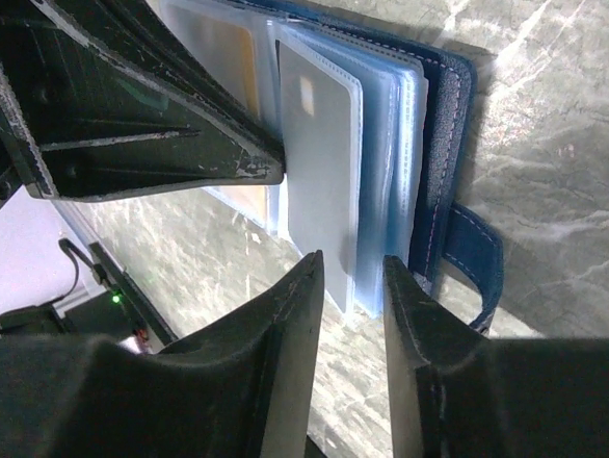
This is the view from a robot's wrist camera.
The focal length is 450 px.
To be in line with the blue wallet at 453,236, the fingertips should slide 32 mm right.
